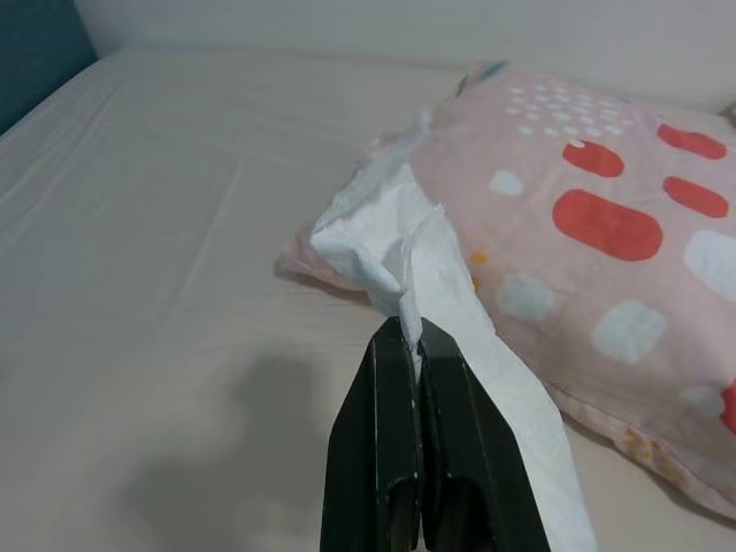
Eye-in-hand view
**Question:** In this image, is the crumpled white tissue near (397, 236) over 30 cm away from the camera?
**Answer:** no

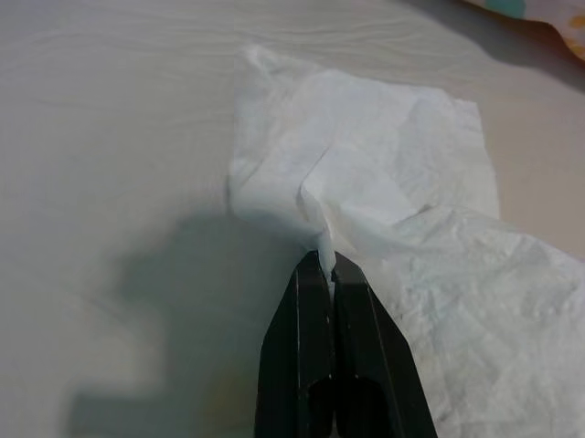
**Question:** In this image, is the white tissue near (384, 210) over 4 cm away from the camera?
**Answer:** yes

